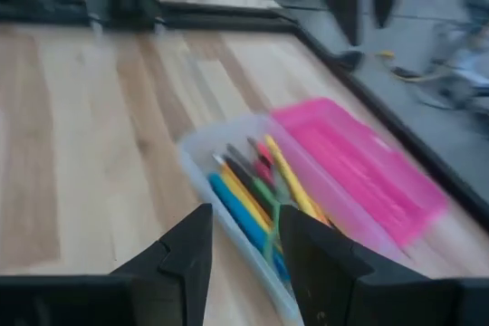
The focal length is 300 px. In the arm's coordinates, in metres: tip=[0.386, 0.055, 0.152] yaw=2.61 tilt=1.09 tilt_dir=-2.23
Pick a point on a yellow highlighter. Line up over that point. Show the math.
Yellow highlighter: pixel (302, 197)
Going straight down, the gripper lands at: (181, 323)
Error right in the image ≈ 0.117 m
Error up in the image ≈ 0.125 m
Image right, in the arm's axes = (cos(yaw), sin(yaw)) = (cos(2.61), sin(2.61)) = (-0.862, 0.507)
Image up, in the arm's axes = (-sin(yaw), cos(yaw)) = (-0.507, -0.862)
Move = error right × image right + error up × image up = 0.117 × (-0.862, 0.507) + 0.125 × (-0.507, -0.862) = (-0.164, -0.048) m
Goal = tip + move = (0.386, 0.055) + (-0.164, -0.048) = (0.222, 0.007) m
Distance to move = √((-0.164)² + (-0.048)²) = 0.171 m
Lined up before moving (within 0.02 m)? 0.171 ≥ 0.02, so no
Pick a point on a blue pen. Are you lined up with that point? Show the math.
Blue pen: pixel (255, 234)
Going straight down, the gripper lands at: (181, 323)
Error right in the image ≈ 0.063 m
Error up in the image ≈ 0.078 m
Image right, in the arm's axes = (cos(yaw), sin(yaw)) = (cos(2.61), sin(2.61)) = (-0.862, 0.507)
Image up, in the arm's axes = (-sin(yaw), cos(yaw)) = (-0.507, -0.862)
Move = error right × image right + error up × image up = 0.063 × (-0.862, 0.507) + 0.078 × (-0.507, -0.862) = (-0.094, -0.035) m
Goal = tip + move = (0.386, 0.055) + (-0.094, -0.035) = (0.292, 0.020) m
Distance to move = √((-0.094)² + (-0.035)²) = 0.100 m
Lined up (within 0.02 m)? 0.100 ≥ 0.02, so no
